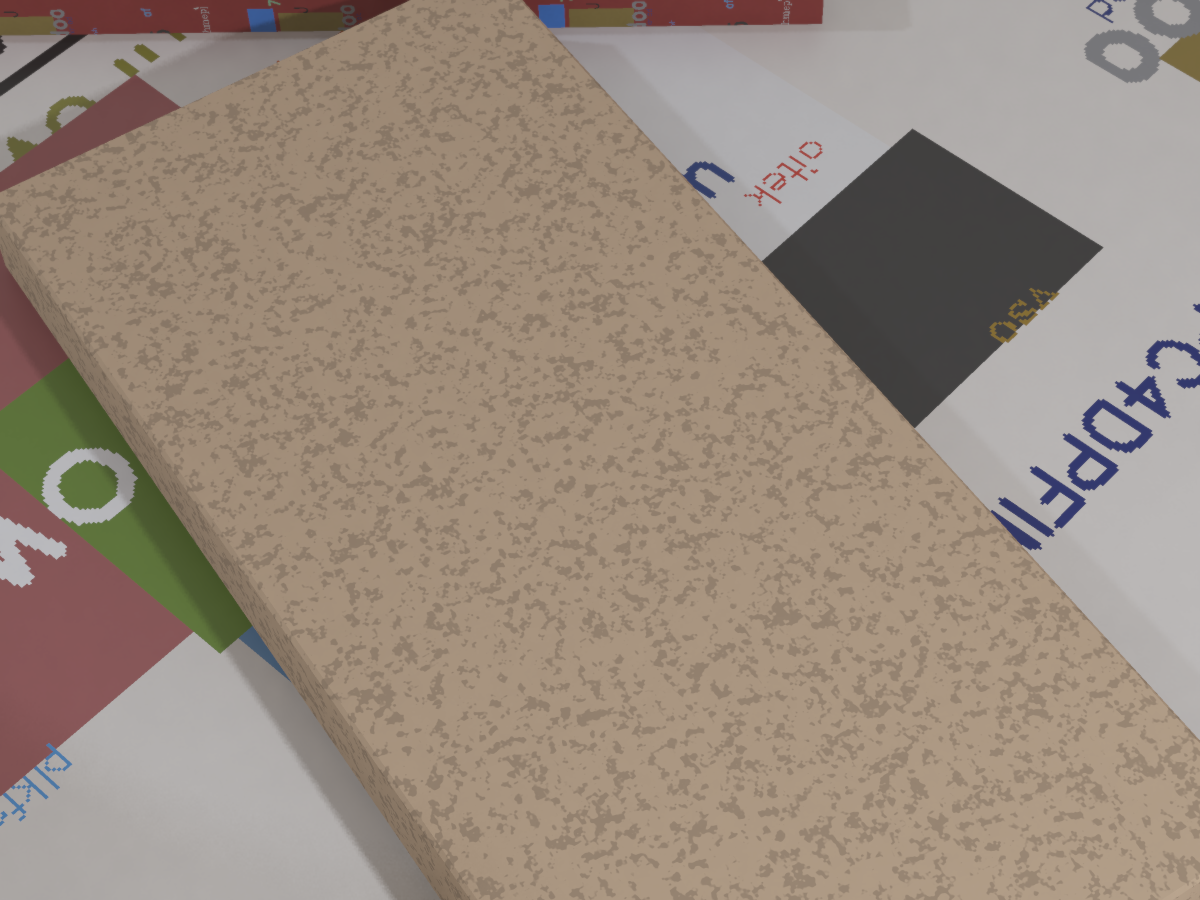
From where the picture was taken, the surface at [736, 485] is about 48 centimetres away.
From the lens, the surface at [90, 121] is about 57 centimetres away.
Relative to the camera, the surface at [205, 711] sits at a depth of 48 centimetres.
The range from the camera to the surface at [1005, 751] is 45 centimetres.
